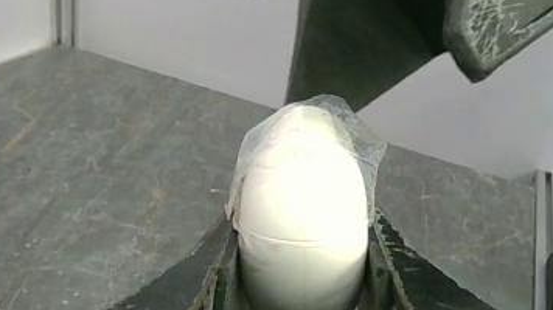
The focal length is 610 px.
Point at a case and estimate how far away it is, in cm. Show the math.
Location: (303, 210)
Opposite edges: (228, 198), (374, 222)
Apparent span = sqrt((374 - 228)^2 + (222 - 198)^2) = 148 px
Actual span: about 2.8 cm
Distance = focal length * actual span / apparent span = 610 * 2.8 / 148 = 11.5 cm
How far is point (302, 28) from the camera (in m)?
0.224
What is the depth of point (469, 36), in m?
0.132
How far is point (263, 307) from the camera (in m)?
0.111
